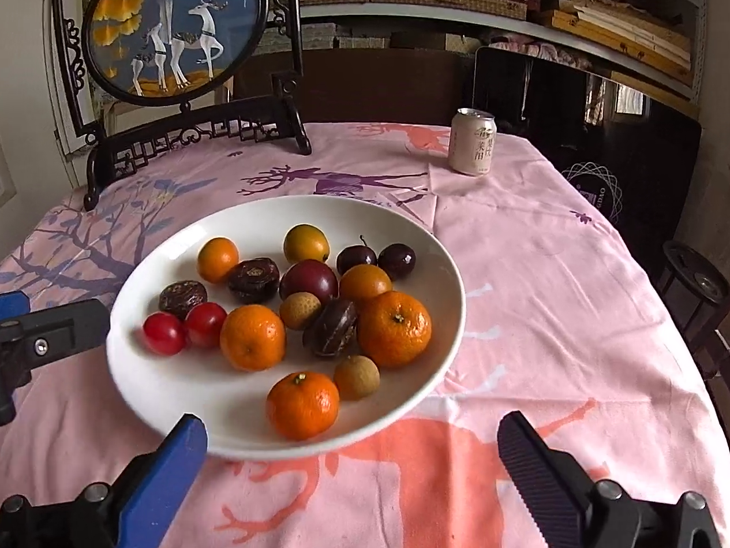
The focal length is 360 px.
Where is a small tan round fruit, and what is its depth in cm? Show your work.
Position in the image: (354, 375)
Edge pixels: (347, 356), (365, 397)
Apparent size = sqrt((365 - 347)**2 + (397 - 356)**2) = 45 px
Physical size ~ 2.5 cm
Distance from the camera = focal length * physical size / apparent size = 360 * 2.5 / 45 = 20.0 cm
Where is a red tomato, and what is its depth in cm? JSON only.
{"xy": [203, 323], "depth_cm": 21.6}
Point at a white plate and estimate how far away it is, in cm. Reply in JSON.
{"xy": [197, 383], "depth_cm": 21.0}
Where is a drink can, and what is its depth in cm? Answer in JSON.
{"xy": [473, 133], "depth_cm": 41.4}
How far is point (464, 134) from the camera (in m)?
0.423
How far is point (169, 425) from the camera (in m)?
0.163
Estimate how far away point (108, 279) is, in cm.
29.9
